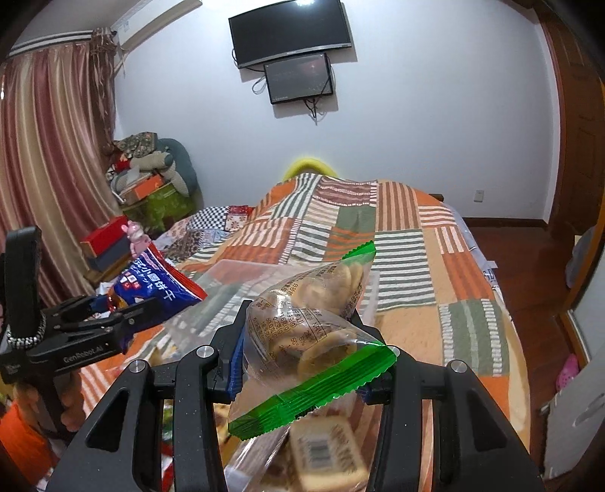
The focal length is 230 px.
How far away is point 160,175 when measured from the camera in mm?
1467

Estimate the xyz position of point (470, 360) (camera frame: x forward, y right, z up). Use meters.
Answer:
(0.189, 0.199, -0.125)

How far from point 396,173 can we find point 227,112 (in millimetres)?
1229

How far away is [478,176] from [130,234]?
2.168 metres

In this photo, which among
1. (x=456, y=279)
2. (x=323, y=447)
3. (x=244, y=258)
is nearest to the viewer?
(x=323, y=447)

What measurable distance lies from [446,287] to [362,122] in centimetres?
128.2

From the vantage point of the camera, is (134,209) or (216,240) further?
(134,209)

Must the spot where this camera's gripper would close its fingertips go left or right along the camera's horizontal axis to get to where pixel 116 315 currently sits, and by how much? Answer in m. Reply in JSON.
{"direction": "left", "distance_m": 0.141}

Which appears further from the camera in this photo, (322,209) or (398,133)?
(398,133)

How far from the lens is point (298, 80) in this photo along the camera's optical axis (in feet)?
3.660

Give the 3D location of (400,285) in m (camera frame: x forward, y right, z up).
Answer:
(0.383, 0.185, -0.060)

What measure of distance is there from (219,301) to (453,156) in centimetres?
161.6

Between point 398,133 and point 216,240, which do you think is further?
point 398,133

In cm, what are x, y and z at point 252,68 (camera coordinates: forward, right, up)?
(116.5, -28.1, 118.9)

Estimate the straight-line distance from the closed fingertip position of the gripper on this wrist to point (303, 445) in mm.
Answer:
117

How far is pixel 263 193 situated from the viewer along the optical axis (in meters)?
1.684

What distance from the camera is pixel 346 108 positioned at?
1.227 metres

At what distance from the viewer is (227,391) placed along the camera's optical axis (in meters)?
0.063

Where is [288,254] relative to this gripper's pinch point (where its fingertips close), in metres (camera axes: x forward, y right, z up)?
(0.423, -0.018, 0.029)

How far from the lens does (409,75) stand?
39.13 inches

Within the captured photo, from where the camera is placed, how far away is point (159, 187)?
4.735 feet

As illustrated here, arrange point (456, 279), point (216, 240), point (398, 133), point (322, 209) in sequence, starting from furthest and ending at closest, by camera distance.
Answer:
point (398, 133) > point (216, 240) > point (322, 209) > point (456, 279)

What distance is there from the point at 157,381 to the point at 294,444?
0.141 meters

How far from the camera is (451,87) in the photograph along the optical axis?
949 mm

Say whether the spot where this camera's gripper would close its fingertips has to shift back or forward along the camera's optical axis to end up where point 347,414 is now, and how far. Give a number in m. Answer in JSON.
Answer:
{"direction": "forward", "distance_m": 0.060}

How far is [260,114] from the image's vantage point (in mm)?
1349

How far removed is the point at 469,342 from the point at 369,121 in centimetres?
140.2
